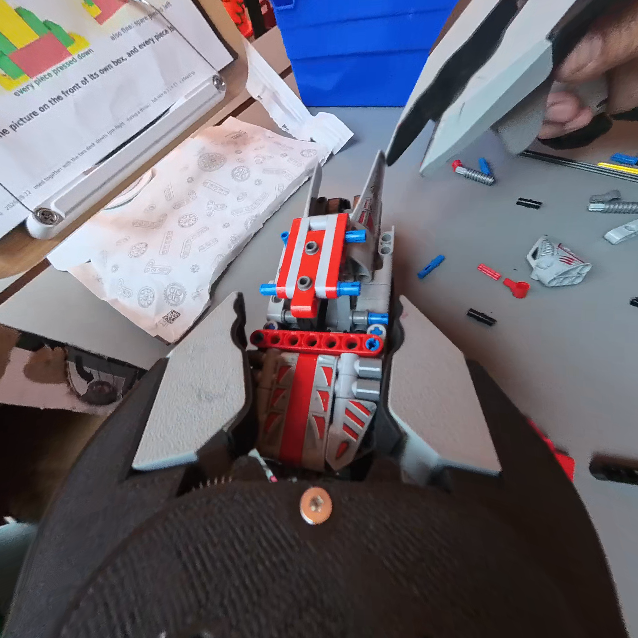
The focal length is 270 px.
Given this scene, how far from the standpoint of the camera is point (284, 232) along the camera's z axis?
0.433 feet

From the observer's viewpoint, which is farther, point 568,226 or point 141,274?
point 141,274

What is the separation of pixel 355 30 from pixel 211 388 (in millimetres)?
361

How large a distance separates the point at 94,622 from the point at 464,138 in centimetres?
19.7

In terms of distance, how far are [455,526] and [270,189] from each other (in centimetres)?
27.8

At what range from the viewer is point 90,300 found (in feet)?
0.824

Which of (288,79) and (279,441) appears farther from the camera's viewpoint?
(288,79)

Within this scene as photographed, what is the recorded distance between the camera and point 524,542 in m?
0.048

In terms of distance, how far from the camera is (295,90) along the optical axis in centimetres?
38.2

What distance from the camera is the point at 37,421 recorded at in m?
0.195

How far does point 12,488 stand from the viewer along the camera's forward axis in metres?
0.174

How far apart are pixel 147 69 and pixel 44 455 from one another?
309 mm

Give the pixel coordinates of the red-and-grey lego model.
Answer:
(319, 303)

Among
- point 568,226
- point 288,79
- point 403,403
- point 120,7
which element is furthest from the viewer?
point 288,79

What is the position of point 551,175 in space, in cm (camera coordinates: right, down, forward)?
(19.0, -11.7, 21.9)

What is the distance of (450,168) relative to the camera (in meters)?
0.246

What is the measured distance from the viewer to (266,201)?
0.839 ft

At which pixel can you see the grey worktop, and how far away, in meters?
[517, 362], 0.157 meters

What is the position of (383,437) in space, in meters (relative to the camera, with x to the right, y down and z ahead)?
(0.018, 0.033, 0.076)
